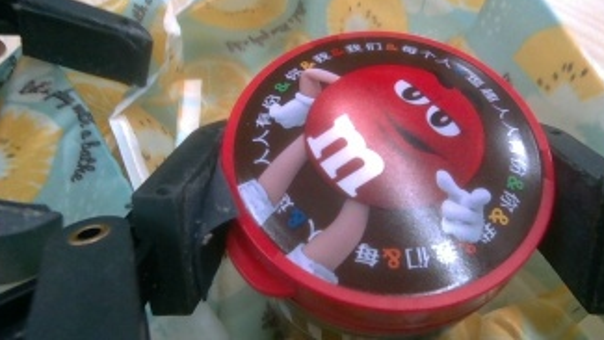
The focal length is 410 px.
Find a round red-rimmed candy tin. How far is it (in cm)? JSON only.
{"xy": [389, 158], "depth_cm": 7.0}
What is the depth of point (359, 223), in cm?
6.4
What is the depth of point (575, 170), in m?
0.073
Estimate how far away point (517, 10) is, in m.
0.113
